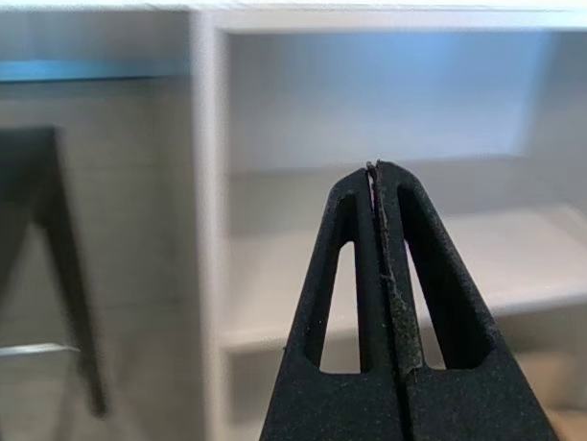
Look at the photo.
Which is the far one, the spot at (206, 2) or the spot at (78, 285)?
1) the spot at (78, 285) 2) the spot at (206, 2)
Answer:
1)
How far is the spot at (275, 152) from me, looking through this camera?
1) 524 millimeters 2) 961 millimeters
Answer:
2)
Which has the lower depth value, the spot at (537, 50) or the spot at (568, 302)?
1) the spot at (568, 302) 2) the spot at (537, 50)
Answer:
1)
Checking: how far is the spot at (537, 50) from the spot at (278, 211)?
1) 749 millimeters 2) 494 millimeters
Answer:
2)
Say the depth of the spot at (481, 57).
1) 2752 millimeters 2) 557 millimeters 3) 949 millimeters 4) 1616 millimeters
Answer:
3)
Find the distance between the spot at (278, 211) and the camera.
1) 2037 millimeters 2) 874 millimeters 3) 573 millimeters 4) 1334 millimeters
Answer:
2)
